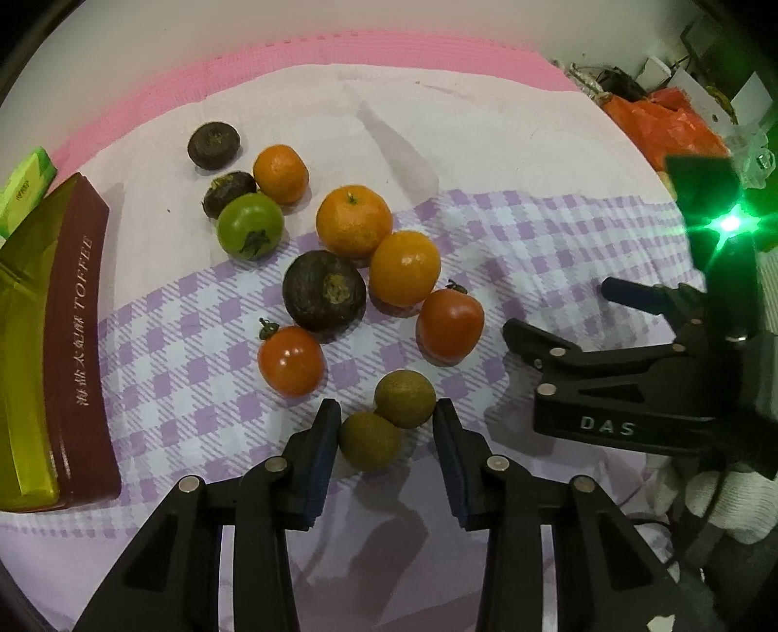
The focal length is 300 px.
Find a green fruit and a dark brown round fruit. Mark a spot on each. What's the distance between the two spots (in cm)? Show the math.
Green fruit: at (249, 229), depth ≈ 12.9 cm
Dark brown round fruit: at (325, 292), depth ≈ 12.8 cm
Offset across the image ≈ 5.2 cm
Depth offset = 12.9 − 12.8 = 0.1 cm
Distance = √(offset across the image² + depth offset²) = √(5.2² + 0.1²) = 5.2 cm
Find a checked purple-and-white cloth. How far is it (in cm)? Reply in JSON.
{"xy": [190, 404], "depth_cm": 12.4}
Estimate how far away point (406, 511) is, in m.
0.125
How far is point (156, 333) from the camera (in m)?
0.132
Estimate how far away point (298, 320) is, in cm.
12.4
